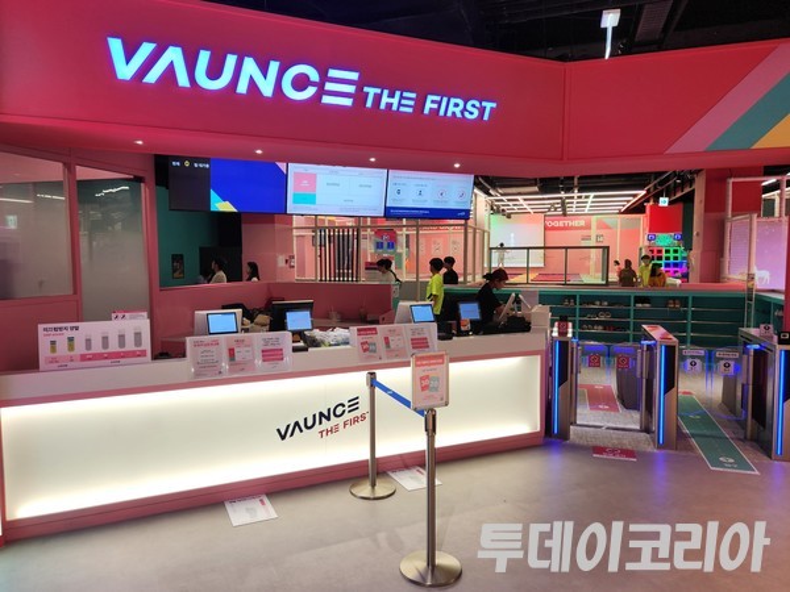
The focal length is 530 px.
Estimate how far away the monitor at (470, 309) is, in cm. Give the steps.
Edges: (459, 310), (480, 310)
Real size ≈ 19.9 cm
Size in pixels = 480 − 459 = 21 px
Depth = focal length × real size / size in pixels = 530 × 19.9 / 21 = 502.2 cm
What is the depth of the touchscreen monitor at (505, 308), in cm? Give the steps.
Edges: (516, 295), (495, 320)
Real size ≈ 31.9 cm
Size in pixels = √((516 − 495)² + (320 − 295)²) = 33 px
Depth = focal length × real size / size in pixels = 530 × 31.9 / 33 = 512.3 cm
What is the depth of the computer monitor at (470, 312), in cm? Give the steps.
Edges: (459, 310), (480, 310)
Real size ≈ 19.9 cm
Size in pixels = 480 − 459 = 21 px
Depth = focal length × real size / size in pixels = 530 × 19.9 / 21 = 502.2 cm
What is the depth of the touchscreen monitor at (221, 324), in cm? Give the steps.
Edges: (206, 322), (240, 322)
Real size ≈ 27.4 cm
Size in pixels = 240 − 206 = 34 px
Depth = focal length × real size / size in pixels = 530 × 27.4 / 34 = 427.1 cm
